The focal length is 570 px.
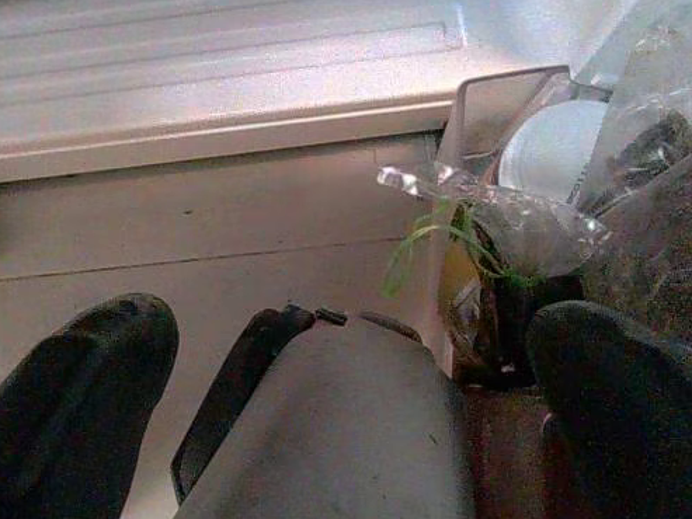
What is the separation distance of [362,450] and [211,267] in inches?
15.56

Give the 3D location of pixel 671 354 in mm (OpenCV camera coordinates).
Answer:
(41, 12, 74)

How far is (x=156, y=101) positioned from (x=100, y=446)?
0.400 metres

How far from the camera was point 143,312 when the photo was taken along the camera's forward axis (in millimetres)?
91

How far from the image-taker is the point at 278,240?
47.6cm

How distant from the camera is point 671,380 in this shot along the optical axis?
0.238ft

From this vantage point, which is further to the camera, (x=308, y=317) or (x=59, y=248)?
(x=59, y=248)

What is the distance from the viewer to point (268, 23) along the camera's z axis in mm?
405

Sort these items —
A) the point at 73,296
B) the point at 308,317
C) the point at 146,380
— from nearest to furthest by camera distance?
the point at 146,380 → the point at 308,317 → the point at 73,296

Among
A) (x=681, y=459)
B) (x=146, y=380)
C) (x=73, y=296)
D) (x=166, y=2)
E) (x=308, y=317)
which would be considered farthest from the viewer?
(x=73, y=296)

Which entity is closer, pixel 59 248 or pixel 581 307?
pixel 581 307

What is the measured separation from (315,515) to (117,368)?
0.139ft

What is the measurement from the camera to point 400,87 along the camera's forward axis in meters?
0.408

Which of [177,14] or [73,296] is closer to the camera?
[177,14]

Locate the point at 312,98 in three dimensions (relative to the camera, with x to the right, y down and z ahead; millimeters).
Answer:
(-25, -117, 417)

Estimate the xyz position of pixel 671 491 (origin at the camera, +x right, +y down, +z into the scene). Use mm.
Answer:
(39, 28, 70)

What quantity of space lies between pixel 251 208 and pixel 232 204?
0.056 feet

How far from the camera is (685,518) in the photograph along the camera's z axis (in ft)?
0.220

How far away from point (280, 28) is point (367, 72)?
0.070 metres

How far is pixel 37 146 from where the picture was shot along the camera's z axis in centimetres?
43.8

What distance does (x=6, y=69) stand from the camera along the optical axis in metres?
0.413

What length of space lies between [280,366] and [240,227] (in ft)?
1.131

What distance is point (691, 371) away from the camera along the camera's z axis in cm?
7.2
